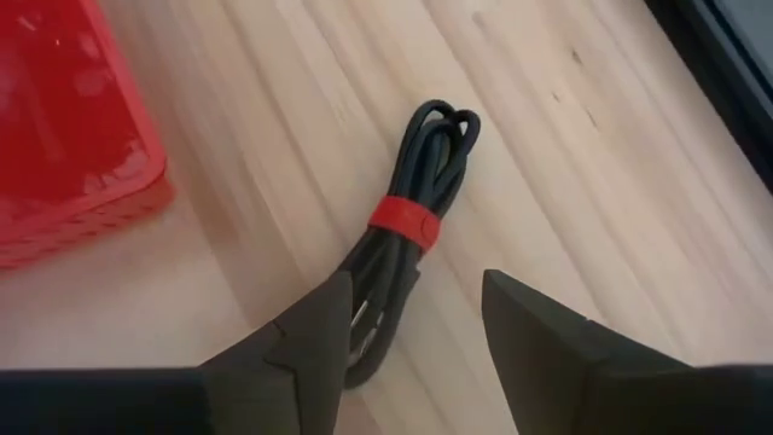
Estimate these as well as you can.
- If only the left half of the picture were blacked out, would the red basket seen at [54, 28] be mostly blacked out too? Answer in JSON.
- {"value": "yes"}
- Does dragging the red basket seen at [54, 28] rightward take it away from the middle of the image? Answer in JSON.
- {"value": "no"}
